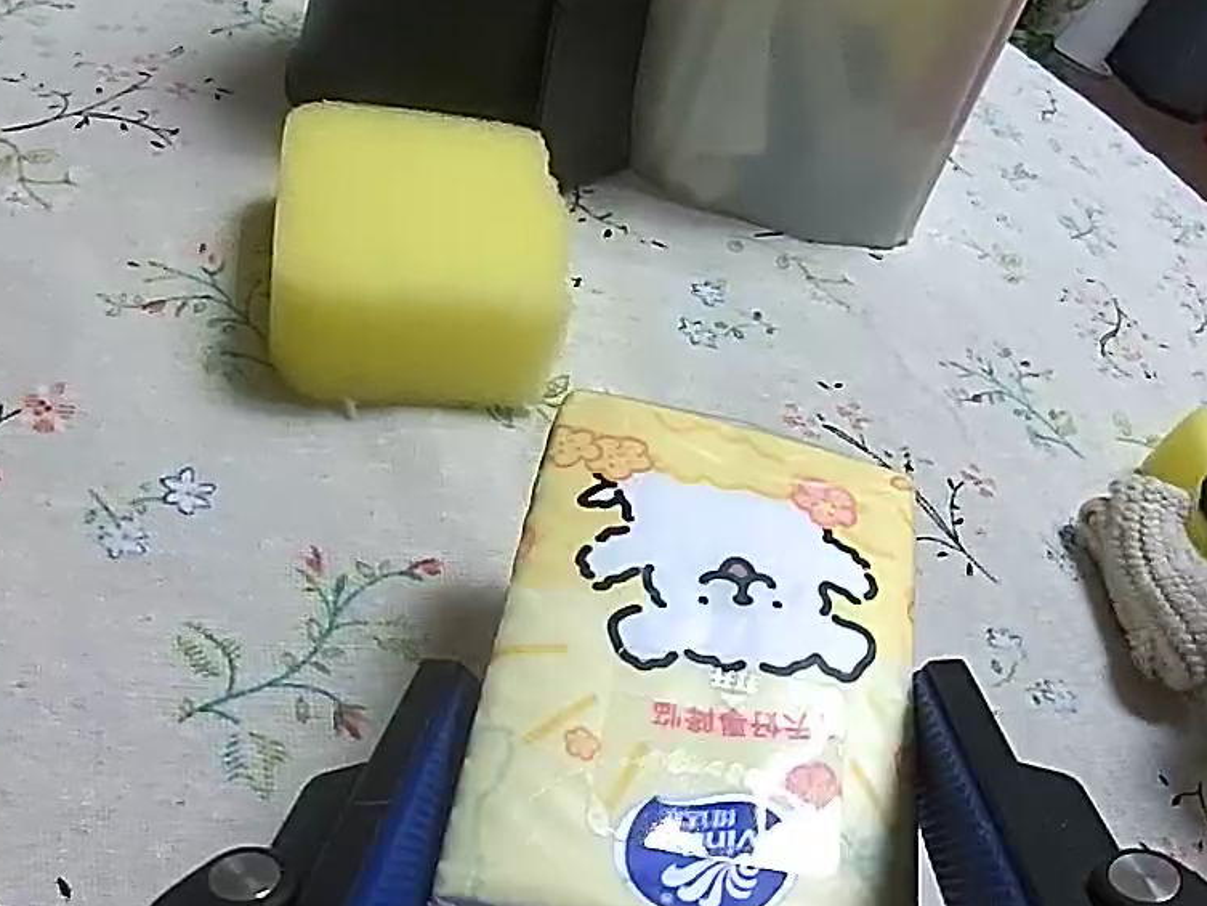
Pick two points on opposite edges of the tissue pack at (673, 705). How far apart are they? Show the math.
True size ~ 4.8 cm
Edge pixels: (489, 668), (904, 753)
Size in pixels = sqrt((904 - 489)**2 + (753 - 668)**2) = 424 px
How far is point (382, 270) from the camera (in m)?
0.17
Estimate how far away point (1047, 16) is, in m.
2.31
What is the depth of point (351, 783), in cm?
9.0
